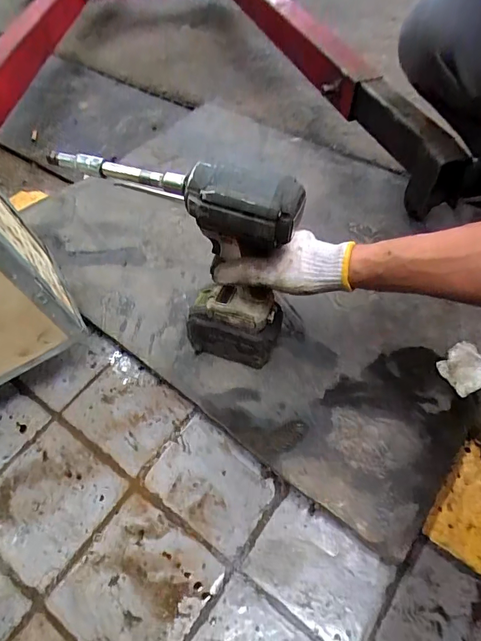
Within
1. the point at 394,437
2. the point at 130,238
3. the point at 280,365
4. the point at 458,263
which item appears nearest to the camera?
the point at 458,263

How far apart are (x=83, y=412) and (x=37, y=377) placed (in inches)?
3.71

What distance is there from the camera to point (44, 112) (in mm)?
1023

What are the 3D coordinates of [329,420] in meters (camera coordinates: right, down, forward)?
(0.118, 0.133, 0.544)

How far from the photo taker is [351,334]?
2.113 ft

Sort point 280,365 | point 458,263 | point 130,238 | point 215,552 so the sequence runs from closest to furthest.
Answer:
1. point 458,263
2. point 215,552
3. point 280,365
4. point 130,238

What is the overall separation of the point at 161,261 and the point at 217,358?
229 millimetres

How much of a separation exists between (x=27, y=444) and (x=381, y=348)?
1.702 feet

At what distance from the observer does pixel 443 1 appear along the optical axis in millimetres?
522

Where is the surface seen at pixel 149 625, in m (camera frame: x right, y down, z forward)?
(-0.097, 0.326, 0.436)

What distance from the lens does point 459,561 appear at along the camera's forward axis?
0.465 m

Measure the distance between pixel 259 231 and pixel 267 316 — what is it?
0.518ft

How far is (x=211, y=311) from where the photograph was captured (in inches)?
21.04

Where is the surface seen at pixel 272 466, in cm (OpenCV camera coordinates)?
(4.0, 18.1, 50.5)

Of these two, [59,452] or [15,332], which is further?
[59,452]

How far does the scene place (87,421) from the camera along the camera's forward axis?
0.566 meters

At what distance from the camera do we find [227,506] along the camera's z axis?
50.0 centimetres

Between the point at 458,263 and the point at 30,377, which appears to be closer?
the point at 458,263

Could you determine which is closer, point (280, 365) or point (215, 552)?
point (215, 552)

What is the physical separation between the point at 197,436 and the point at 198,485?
6.4cm

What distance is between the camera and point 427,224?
0.800 m

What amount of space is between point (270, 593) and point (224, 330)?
0.309 m

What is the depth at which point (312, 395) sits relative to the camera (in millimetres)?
568
